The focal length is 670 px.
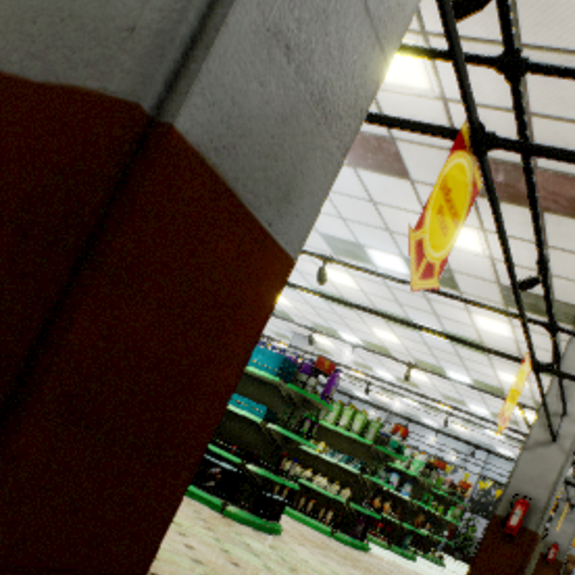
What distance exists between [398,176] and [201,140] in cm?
794

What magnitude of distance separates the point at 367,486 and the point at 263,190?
11376 mm

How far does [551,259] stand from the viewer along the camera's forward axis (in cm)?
916

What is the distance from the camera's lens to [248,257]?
1724mm

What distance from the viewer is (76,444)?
1.39m

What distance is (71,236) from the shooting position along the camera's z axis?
1.34 meters

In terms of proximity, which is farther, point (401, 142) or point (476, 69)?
point (401, 142)

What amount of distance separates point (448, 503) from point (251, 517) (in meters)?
11.6

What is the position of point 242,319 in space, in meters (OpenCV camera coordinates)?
(-0.11, 0.10, 1.77)

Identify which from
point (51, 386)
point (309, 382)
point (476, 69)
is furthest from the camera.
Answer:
point (309, 382)

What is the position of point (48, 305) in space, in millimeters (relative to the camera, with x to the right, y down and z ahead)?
(-451, 47, 1332)

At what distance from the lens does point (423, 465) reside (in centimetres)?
1540

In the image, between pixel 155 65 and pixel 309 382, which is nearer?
pixel 155 65

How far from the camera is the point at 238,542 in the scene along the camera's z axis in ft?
22.1

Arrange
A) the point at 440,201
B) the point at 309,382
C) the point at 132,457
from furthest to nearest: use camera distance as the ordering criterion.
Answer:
1. the point at 309,382
2. the point at 440,201
3. the point at 132,457

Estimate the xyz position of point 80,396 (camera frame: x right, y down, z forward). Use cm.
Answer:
(-42, 23, 138)

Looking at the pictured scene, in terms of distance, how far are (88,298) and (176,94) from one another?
0.44 meters

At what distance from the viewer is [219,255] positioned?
1630 mm

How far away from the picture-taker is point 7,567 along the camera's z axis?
1315 mm

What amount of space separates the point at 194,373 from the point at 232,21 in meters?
0.77

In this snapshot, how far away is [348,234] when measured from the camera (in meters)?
12.0

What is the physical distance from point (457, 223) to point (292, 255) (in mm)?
2028

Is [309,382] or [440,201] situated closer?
[440,201]
